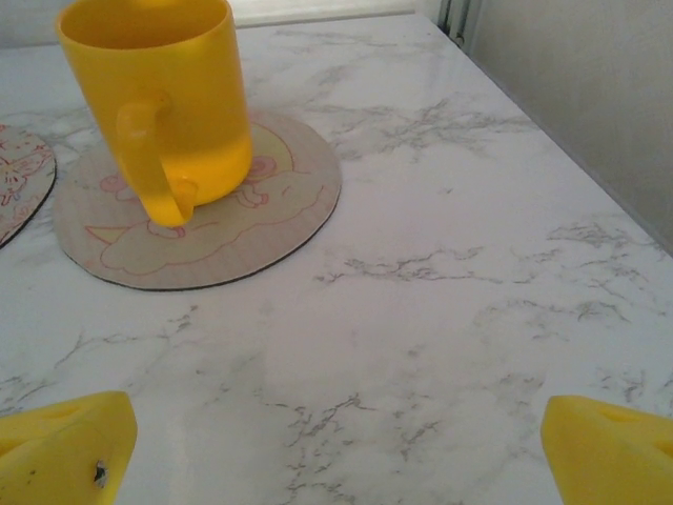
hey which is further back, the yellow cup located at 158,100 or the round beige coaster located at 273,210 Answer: The round beige coaster.
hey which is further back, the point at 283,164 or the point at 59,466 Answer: The point at 283,164.
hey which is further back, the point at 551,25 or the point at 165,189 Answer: The point at 551,25.
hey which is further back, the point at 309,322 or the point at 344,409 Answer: The point at 309,322.
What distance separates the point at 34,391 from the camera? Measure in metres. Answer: 0.179 m.
